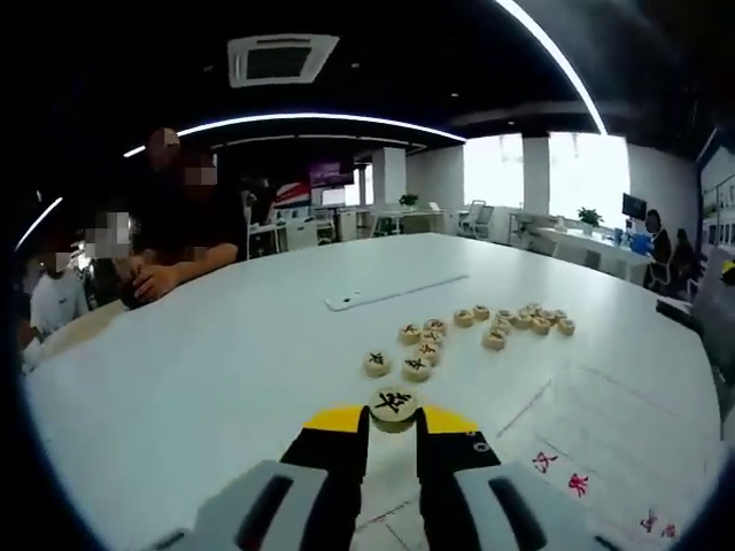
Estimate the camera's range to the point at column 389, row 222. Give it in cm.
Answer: approximately 430.7 cm
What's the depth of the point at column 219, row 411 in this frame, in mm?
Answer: approximately 164 mm
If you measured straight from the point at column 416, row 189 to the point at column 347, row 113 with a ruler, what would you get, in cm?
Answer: approximately 347.4 cm
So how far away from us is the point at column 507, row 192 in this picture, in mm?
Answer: approximately 4228 mm
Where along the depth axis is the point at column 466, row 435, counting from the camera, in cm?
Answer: approximately 7.5 cm
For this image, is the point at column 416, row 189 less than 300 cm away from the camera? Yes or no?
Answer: no
